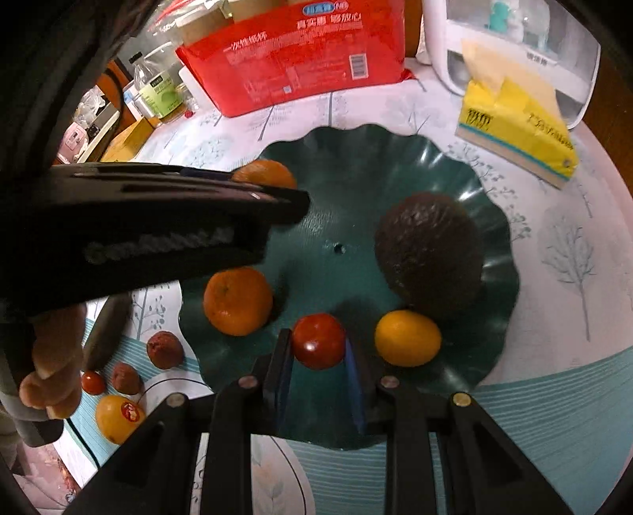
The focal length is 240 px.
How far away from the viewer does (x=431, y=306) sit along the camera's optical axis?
0.109 m

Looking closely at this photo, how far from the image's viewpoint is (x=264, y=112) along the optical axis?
0.276m

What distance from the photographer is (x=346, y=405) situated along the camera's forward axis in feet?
0.401

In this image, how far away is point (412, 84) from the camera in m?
0.243

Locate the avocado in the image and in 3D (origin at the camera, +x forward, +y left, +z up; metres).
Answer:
(429, 254), at (0.102, -0.051, 0.008)

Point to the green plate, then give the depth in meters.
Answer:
(499, 254), 0.121 meters

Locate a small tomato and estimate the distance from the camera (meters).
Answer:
(319, 341), 0.105 meters

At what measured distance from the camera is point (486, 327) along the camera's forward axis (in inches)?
4.32

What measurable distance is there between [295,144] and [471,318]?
0.640 ft

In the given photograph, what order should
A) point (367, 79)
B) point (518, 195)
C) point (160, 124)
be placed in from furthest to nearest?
1. point (160, 124)
2. point (367, 79)
3. point (518, 195)

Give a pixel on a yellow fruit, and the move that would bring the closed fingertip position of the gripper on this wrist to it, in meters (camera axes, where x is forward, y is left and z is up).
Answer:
(408, 338), offset (-0.018, -0.044, 0.004)

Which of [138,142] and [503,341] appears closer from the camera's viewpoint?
[503,341]

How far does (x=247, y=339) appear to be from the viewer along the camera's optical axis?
15.4cm

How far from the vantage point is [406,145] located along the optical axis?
0.168 metres

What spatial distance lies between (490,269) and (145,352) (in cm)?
28.8

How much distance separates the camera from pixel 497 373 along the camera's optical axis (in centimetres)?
11.5

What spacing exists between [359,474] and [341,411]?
5.2 cm

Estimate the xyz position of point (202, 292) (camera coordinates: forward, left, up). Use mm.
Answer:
(165, 85, -15)

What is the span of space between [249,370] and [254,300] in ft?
0.154

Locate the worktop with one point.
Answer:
[574,254]

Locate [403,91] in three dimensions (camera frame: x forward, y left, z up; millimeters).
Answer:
(238, -114, 239)

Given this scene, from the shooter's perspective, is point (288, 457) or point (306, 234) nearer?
point (288, 457)
